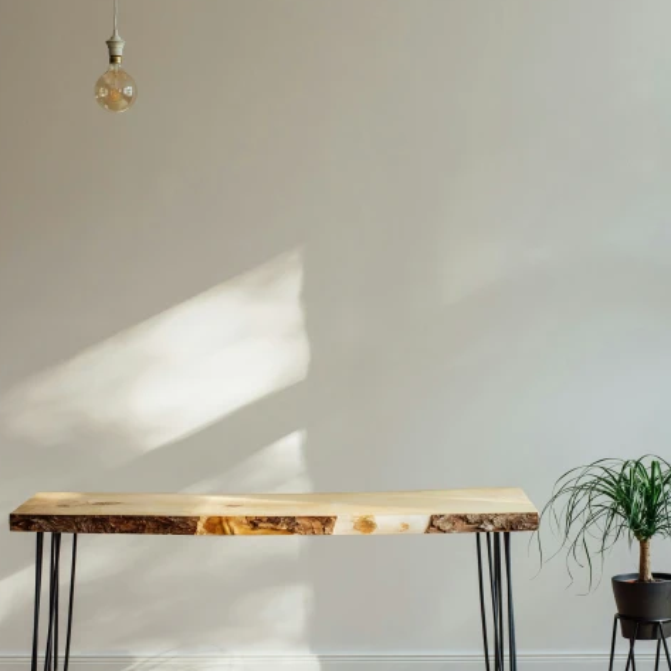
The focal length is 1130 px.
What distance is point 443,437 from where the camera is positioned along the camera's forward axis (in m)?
4.08

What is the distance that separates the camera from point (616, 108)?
4.06 metres

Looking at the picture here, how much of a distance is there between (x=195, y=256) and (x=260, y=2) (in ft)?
3.05

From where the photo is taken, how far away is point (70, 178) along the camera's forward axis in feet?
13.3

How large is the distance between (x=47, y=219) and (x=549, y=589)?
2254 mm

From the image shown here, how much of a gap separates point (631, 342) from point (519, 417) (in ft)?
1.58

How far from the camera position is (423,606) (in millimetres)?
4103

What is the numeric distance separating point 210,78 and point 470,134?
946mm

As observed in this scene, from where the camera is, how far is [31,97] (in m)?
4.06

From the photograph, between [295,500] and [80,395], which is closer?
[295,500]

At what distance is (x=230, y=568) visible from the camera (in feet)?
13.4

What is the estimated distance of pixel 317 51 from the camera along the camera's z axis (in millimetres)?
4055

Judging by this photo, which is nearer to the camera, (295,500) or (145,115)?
(295,500)

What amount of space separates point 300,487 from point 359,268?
2.67 ft

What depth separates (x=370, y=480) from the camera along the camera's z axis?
408 centimetres

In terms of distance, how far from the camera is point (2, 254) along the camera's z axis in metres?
4.08

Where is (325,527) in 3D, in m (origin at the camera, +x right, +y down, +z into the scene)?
(-0.03, 0.54, 3.19)

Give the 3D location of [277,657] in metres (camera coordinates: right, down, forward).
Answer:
(-0.21, 1.17, 4.09)

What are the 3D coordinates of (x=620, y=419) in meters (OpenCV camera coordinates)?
(1.03, 0.30, 4.09)

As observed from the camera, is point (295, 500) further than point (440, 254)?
No

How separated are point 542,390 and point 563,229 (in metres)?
0.58
